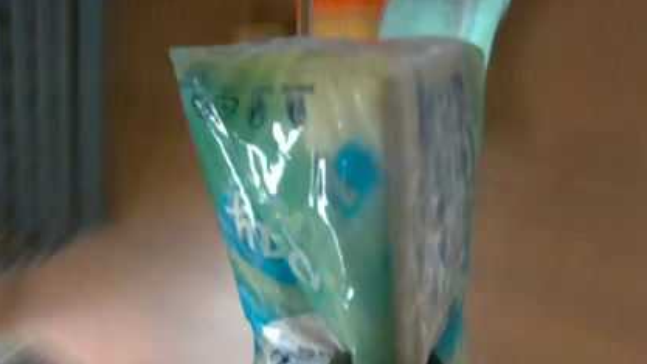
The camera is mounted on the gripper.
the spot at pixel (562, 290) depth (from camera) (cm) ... 29.8
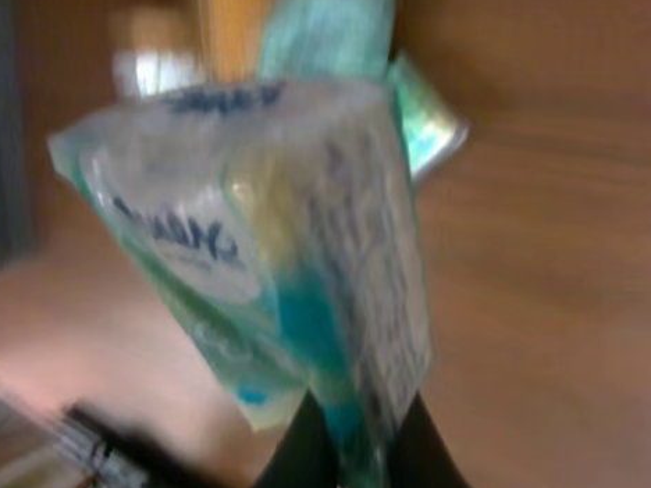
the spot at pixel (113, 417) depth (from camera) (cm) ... 52.8
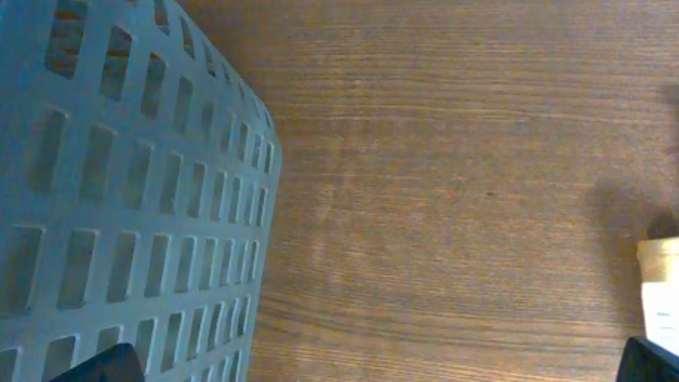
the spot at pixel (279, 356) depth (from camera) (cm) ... 36.7
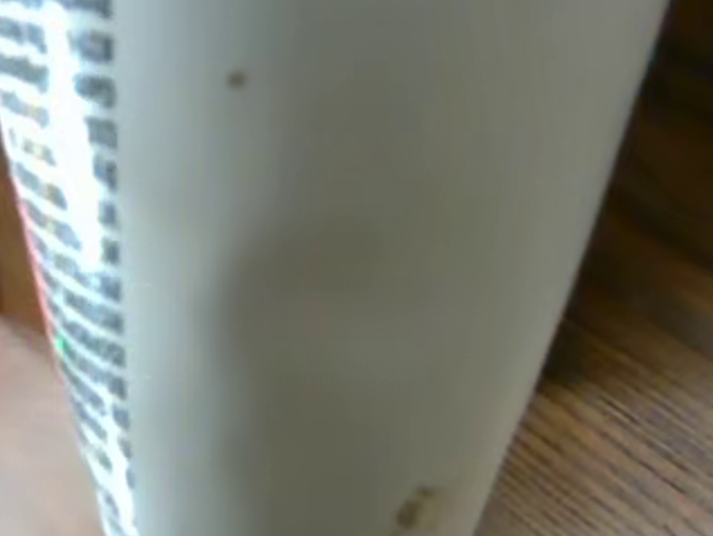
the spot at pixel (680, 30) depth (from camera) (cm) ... 6.8
